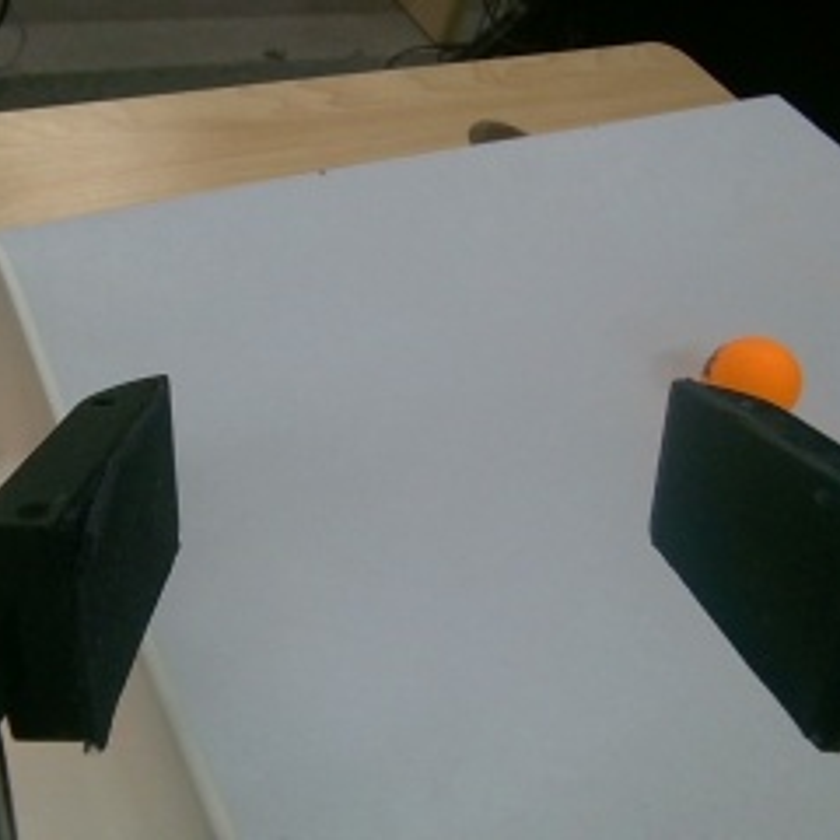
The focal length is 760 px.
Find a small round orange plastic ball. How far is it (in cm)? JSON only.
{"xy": [754, 369], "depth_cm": 32.4}
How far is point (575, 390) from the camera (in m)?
0.34
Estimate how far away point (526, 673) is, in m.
0.26
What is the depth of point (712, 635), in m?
0.28
